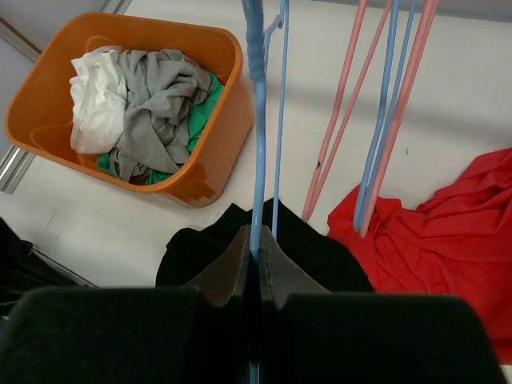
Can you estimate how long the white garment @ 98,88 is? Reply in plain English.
It's about 17.3 cm long.
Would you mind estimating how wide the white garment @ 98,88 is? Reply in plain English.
I'd put it at 8.8 cm.
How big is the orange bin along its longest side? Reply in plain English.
Roughly 39.0 cm.
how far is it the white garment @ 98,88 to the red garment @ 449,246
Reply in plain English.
I get 58.4 cm.
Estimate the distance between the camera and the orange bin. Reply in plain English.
Estimated at 56.6 cm.
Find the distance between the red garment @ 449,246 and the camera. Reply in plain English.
Somewhere near 41.3 cm.
